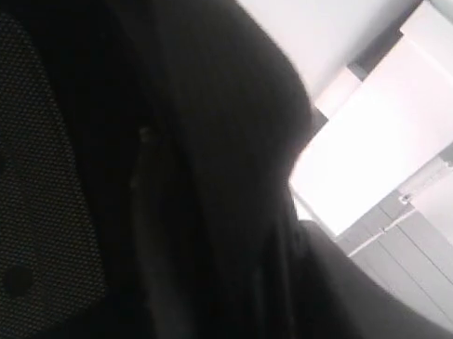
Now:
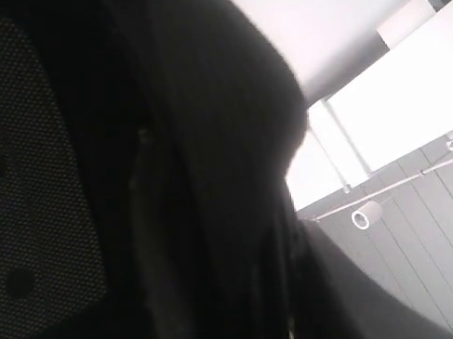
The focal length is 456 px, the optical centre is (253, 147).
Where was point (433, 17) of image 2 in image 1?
[361, 85]
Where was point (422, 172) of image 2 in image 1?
[384, 229]
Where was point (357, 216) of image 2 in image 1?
hidden
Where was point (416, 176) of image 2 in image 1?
[380, 234]
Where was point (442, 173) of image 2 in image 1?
[403, 226]
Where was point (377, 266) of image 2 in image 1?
hidden
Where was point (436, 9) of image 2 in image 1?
[362, 79]
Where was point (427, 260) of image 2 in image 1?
hidden
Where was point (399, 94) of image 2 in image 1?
[346, 157]
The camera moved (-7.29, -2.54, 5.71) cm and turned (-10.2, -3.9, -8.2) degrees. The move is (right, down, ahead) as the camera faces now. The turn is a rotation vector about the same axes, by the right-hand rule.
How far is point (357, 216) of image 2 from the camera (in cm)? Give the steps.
In image 1: hidden, so can't triangulate
Depth ≈ 274.0 cm
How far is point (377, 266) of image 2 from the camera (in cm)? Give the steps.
In image 1: hidden, so can't triangulate
Depth ≈ 385.7 cm
